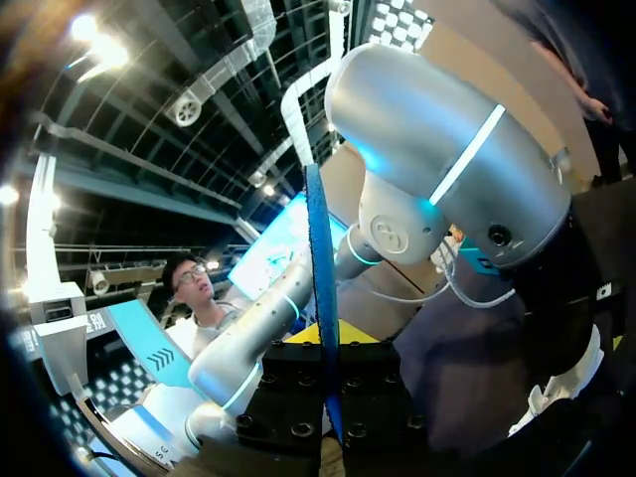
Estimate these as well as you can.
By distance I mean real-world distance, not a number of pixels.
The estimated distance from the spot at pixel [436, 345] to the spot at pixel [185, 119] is 6.23 meters.
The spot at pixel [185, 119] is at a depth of 3.65 meters.
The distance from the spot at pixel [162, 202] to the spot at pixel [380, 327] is 5.93 meters.
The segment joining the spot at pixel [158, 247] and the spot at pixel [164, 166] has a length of 2.50 meters.
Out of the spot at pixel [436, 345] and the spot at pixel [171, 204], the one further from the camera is the spot at pixel [171, 204].
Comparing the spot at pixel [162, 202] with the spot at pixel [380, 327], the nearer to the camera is the spot at pixel [380, 327].
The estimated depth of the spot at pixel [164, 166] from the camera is 4.16 meters.
